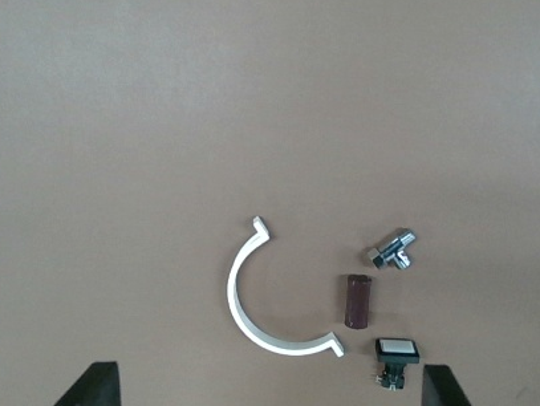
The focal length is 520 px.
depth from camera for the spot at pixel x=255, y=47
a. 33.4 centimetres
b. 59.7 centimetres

b

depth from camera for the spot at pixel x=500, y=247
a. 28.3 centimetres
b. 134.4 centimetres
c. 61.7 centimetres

c

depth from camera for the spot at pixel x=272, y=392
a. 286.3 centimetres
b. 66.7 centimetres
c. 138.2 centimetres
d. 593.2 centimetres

b

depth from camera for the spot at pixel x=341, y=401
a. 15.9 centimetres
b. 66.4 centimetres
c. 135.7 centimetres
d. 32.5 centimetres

b

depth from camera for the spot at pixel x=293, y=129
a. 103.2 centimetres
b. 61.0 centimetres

b

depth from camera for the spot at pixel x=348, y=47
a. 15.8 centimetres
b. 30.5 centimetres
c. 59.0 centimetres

c

